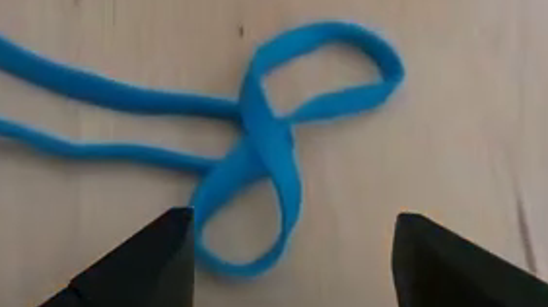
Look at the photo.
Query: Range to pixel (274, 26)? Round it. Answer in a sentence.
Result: The z-distance from the camera to pixel (274, 26) is 6 inches.
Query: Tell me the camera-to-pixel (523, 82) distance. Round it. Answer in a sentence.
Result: The z-distance from the camera to pixel (523, 82) is 7 inches.
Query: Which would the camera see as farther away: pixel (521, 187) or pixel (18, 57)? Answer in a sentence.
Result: Of pixel (521, 187) and pixel (18, 57), the more distant from the viewpoint is pixel (521, 187).
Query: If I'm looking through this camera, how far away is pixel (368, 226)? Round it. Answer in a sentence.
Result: The range from the camera to pixel (368, 226) is 6 inches.
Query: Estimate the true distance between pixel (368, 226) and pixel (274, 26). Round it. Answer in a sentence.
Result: distance from pixel (368, 226) to pixel (274, 26) is roughly 2 inches
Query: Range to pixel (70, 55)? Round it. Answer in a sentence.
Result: The range from the camera to pixel (70, 55) is 5 inches.
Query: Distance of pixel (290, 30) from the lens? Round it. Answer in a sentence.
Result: In this image, the depth of pixel (290, 30) is roughly 6 inches.
